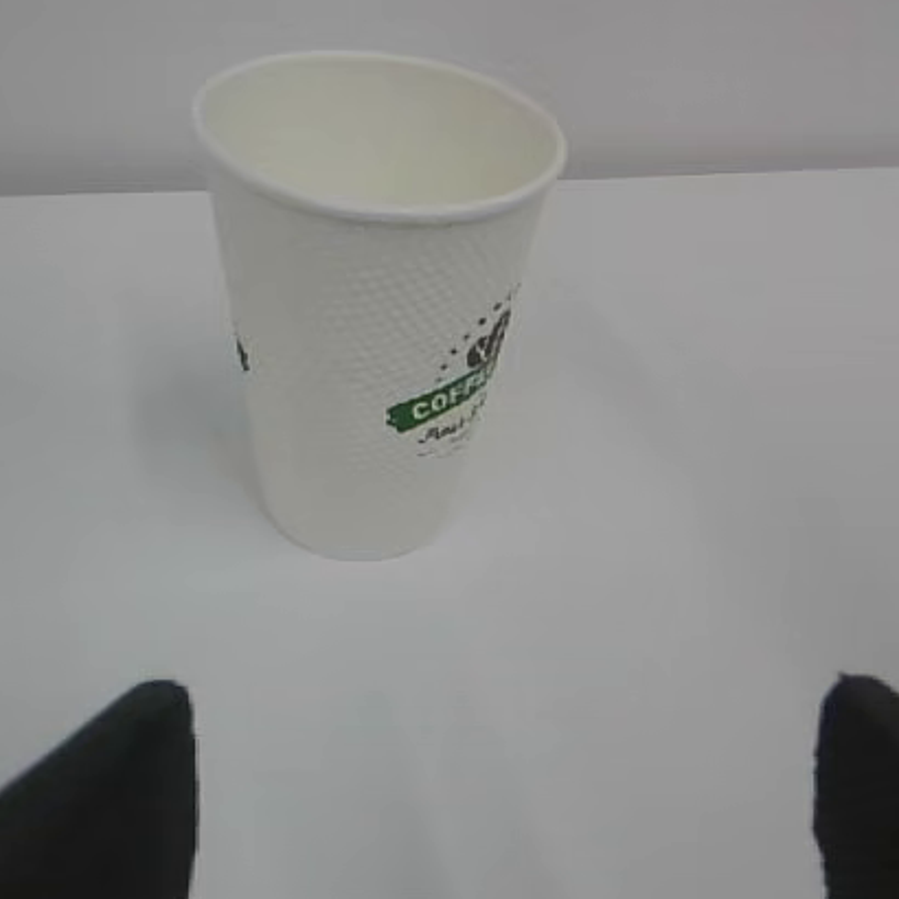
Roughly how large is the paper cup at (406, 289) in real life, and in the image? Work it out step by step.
Actual size ~ 12.6 cm
Edges: (366, 53), (446, 515)
Size in the image = sqrt((446 - 366)**2 + (515 - 53)**2) = 469 px
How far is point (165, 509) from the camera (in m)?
0.312
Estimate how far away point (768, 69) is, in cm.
52.5
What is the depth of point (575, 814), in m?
0.252
